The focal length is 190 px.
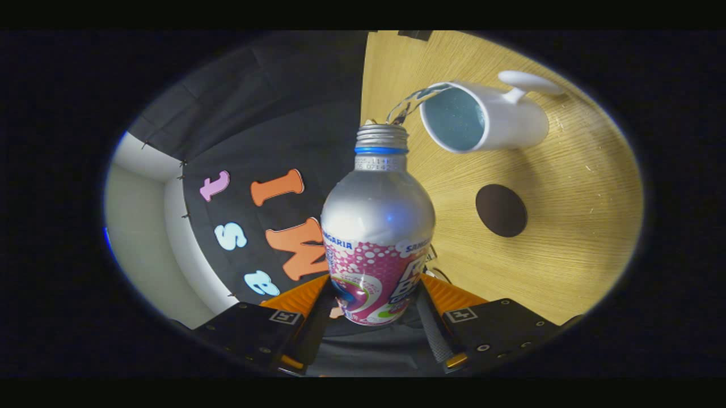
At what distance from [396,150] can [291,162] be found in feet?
2.166

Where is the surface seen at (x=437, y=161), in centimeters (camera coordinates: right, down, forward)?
(10.8, -8.8, 25.9)

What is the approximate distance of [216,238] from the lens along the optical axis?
640 mm

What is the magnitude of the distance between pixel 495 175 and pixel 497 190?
2.0cm

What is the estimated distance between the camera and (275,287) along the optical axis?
720 millimetres

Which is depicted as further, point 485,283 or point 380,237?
point 485,283

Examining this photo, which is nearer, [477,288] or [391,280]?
[391,280]

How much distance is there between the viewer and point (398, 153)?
0.090 m

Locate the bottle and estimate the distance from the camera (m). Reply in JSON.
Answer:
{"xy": [377, 226], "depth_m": 0.083}

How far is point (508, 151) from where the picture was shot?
0.423 ft

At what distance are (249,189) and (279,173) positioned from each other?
14.9 cm

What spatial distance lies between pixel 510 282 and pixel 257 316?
28.5 centimetres

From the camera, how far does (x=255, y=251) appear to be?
0.677m

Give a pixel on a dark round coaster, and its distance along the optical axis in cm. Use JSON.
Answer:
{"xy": [501, 209], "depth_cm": 17.1}

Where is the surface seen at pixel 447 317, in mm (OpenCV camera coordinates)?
(39, 58, 69)

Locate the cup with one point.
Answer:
(505, 116)

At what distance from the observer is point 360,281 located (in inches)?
3.90

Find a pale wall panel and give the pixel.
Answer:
(142,226)

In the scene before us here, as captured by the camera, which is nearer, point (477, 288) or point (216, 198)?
point (477, 288)

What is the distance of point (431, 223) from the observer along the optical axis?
94 mm

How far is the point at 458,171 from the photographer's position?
22.3cm

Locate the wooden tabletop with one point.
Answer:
[568,238]
